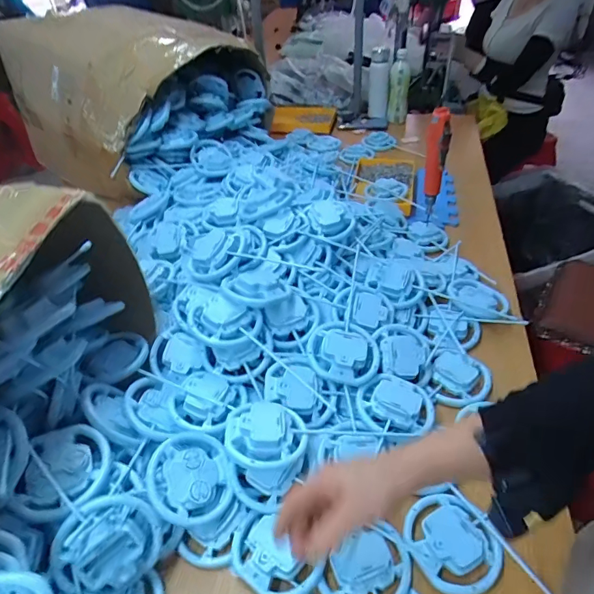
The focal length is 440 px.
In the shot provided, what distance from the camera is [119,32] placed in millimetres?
1178

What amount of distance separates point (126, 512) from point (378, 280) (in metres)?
0.51

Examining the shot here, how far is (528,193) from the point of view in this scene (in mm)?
2307

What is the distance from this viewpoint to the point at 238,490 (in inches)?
20.69

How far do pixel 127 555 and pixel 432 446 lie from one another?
1.078 ft

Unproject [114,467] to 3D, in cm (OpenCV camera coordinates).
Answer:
(-21.3, 20.0, 51.4)

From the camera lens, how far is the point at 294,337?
0.67m

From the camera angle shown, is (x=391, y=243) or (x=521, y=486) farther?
(x=391, y=243)

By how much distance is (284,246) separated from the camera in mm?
770

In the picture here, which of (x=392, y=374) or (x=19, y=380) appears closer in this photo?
(x=19, y=380)

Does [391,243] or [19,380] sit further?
[391,243]

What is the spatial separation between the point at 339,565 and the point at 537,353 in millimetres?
840

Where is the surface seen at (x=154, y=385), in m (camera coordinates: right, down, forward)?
(-0.202, 0.126, 0.622)

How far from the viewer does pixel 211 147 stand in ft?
3.93

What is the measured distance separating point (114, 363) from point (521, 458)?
1.732 feet

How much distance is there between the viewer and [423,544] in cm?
48.9

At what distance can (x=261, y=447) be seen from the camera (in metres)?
0.51

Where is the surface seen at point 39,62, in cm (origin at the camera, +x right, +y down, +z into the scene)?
(-66.4, -60.4, 113.3)

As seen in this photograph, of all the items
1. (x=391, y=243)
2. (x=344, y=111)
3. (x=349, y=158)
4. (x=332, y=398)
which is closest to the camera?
(x=332, y=398)

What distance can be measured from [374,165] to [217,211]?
2.031 feet

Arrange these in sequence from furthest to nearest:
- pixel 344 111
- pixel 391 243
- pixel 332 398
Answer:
1. pixel 344 111
2. pixel 391 243
3. pixel 332 398

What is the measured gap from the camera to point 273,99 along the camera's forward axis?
1766 millimetres

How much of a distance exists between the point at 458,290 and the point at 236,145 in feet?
2.48
